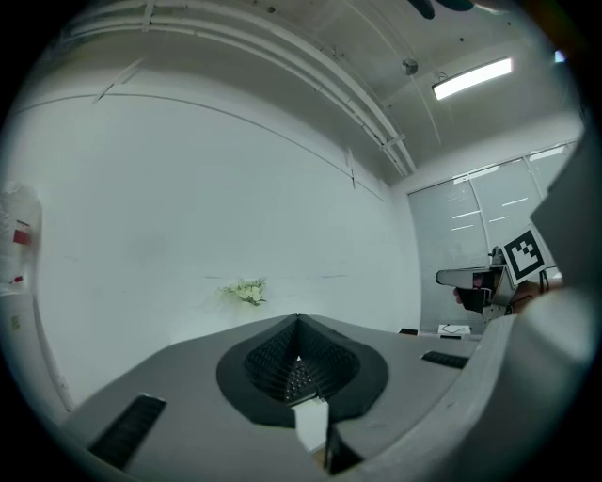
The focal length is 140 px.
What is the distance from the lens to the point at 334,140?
1552 mm

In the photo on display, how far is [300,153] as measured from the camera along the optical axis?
111.9 centimetres

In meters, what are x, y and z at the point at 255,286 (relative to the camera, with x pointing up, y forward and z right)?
(-0.220, 0.635, -0.218)

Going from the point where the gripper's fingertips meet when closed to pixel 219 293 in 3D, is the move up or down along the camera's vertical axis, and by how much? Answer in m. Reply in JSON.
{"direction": "down", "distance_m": 0.203}

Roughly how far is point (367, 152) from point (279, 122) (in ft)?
6.12

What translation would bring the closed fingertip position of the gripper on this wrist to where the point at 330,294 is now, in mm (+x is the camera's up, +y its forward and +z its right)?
(-357, 915, 212)

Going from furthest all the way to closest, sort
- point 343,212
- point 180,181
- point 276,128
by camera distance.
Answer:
point 343,212 → point 276,128 → point 180,181

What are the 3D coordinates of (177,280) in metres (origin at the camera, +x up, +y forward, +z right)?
(-0.179, 0.505, -0.558)

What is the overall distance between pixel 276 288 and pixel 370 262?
43.96 inches

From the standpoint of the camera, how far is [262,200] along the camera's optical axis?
835 mm

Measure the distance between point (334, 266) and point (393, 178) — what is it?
2534 millimetres

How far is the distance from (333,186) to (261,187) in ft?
2.44

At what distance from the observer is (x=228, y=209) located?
703 millimetres

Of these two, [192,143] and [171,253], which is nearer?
[171,253]

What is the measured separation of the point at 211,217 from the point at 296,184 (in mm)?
647

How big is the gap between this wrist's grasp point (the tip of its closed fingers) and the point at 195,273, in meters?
0.68

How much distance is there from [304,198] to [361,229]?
2.557 ft

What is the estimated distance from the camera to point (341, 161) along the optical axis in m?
1.53

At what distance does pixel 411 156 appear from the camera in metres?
2.11

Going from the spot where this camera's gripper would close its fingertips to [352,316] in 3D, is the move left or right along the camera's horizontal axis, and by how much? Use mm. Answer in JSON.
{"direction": "right", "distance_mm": 442}

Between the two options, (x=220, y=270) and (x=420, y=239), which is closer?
(x=220, y=270)

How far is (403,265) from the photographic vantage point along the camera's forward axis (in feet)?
7.02

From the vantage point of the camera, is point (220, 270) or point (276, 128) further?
point (276, 128)

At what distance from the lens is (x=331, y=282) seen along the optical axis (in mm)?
1050

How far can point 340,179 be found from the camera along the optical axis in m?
1.41

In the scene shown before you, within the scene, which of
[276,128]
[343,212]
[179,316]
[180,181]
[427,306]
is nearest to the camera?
[179,316]

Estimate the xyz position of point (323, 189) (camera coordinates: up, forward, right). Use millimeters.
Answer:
(442, 1191, 188)
